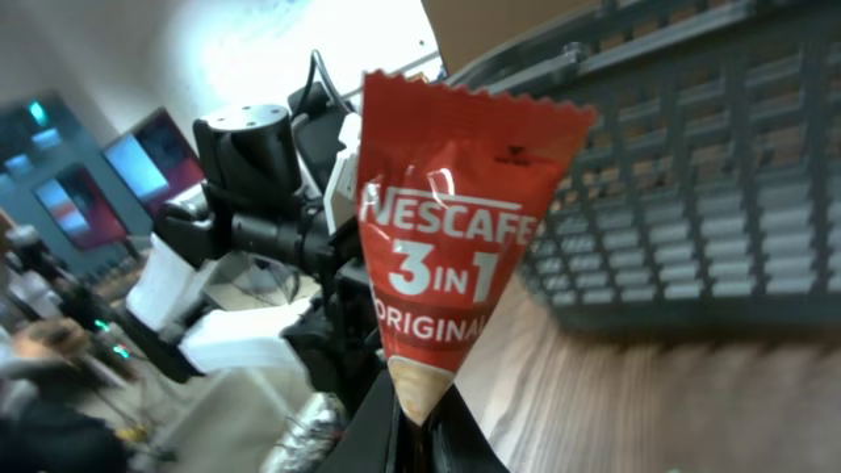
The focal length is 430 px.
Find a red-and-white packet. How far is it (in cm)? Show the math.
Pixel: (468, 153)
Opposite edges: (429, 415), (481, 93)
Apparent size = sqrt((481 - 429)^2 + (415 - 93)^2) = 326 px
Real size: about 5.0 cm
Distance = focal length * real size / apparent size = 430 * 5.0 / 326 = 6.6 cm
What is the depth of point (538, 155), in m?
0.06
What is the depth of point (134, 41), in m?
3.15
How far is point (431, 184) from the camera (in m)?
0.06
